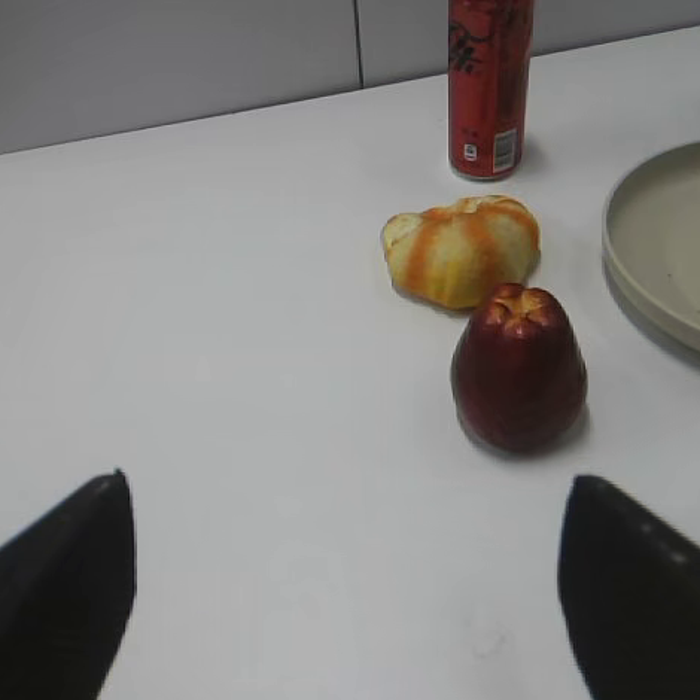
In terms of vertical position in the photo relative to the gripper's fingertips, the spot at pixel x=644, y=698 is further down.
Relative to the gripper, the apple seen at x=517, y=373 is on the right.
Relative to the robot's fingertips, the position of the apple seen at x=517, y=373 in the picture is higher.
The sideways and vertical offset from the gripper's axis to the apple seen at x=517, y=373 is 8.6cm right and 6.9cm down.
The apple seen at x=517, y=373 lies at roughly 34.6cm from the camera.
